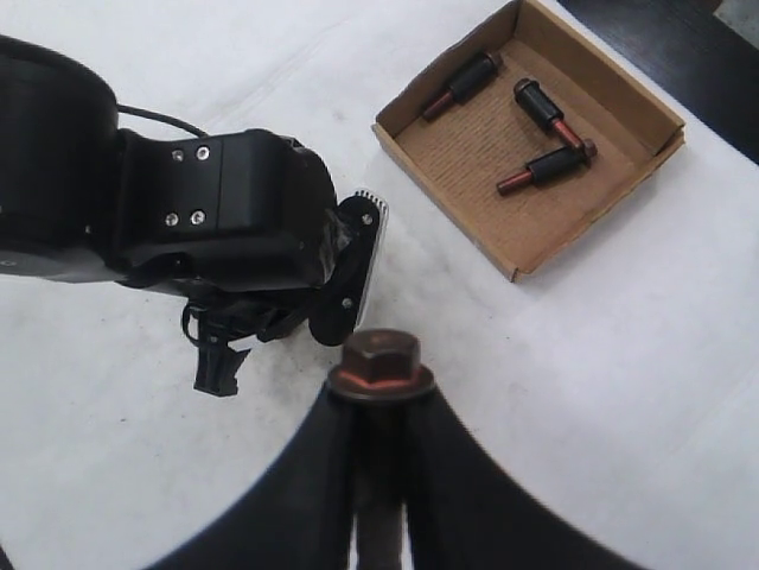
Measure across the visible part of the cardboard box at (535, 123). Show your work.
Physical size ≈ 15.8 cm
Opposite edges: (445, 210), (605, 56)
Apparent size = sqrt((605 - 445)^2 + (210 - 56)^2) = 222 px
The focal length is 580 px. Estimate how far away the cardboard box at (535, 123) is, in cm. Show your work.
Distance = focal length * physical size / apparent size = 580 * 15.8 / 222 = 41.3 cm
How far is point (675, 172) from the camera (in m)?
0.43
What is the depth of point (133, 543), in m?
0.42
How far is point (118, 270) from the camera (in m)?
0.23
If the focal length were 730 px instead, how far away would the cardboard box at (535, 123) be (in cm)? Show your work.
Distance = focal length * physical size / apparent size = 730 * 15.8 / 222 = 52.0 cm
